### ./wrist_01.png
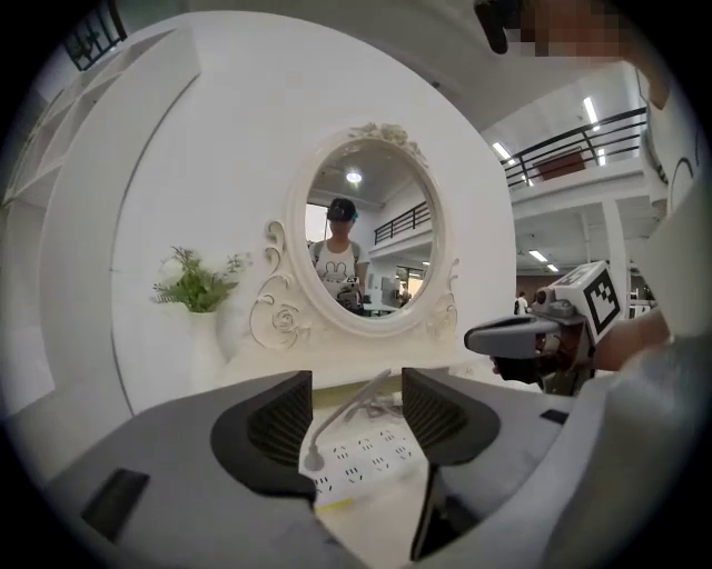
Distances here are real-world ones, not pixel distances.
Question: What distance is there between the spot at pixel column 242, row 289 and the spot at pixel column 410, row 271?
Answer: 49.9cm.

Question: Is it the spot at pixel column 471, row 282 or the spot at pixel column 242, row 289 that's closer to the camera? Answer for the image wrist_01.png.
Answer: The spot at pixel column 242, row 289.

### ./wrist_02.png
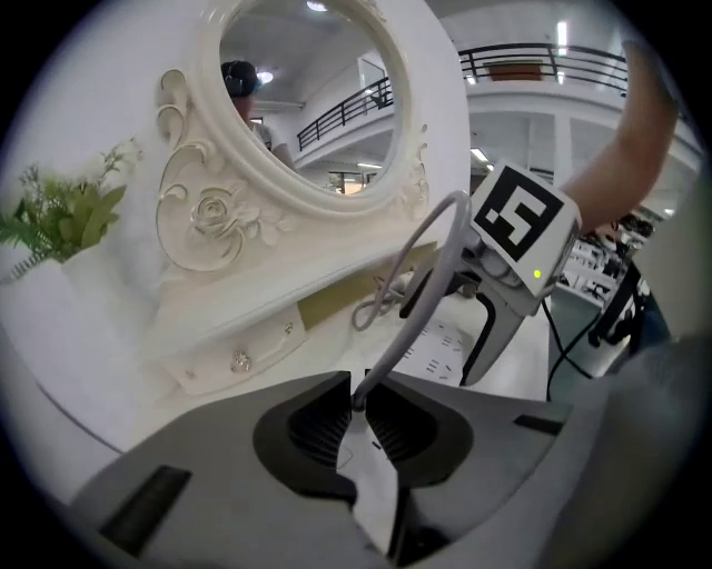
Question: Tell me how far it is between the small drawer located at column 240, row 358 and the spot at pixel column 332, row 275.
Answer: 14.1cm.

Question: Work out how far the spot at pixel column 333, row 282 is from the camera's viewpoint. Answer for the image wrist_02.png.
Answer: 20.5cm.

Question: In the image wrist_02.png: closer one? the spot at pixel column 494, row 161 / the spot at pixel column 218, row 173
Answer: The spot at pixel column 218, row 173.

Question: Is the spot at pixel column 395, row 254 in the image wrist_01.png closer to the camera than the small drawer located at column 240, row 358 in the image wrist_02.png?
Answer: No.

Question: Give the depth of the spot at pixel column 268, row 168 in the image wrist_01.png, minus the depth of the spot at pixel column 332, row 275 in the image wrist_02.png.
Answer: 16.0cm.

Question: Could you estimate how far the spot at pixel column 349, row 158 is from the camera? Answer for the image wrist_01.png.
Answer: 45.1cm.

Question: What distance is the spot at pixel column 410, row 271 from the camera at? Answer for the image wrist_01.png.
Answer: 55.0cm.

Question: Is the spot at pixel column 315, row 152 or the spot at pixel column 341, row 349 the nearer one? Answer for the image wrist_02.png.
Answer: The spot at pixel column 341, row 349.

